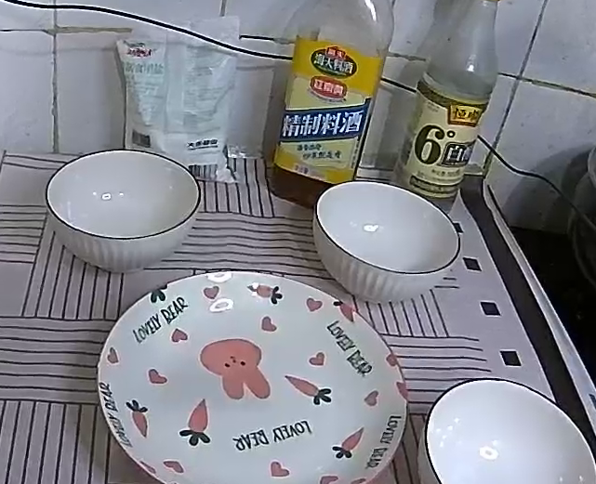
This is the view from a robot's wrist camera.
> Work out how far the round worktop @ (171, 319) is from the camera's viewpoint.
I can't answer that: there isn't a round worktop in the photo.
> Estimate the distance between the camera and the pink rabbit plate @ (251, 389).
45.2cm
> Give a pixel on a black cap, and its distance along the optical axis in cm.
The camera can't see the black cap from here.
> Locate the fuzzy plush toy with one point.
I don't see a fuzzy plush toy.
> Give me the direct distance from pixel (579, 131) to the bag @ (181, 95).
43.5cm
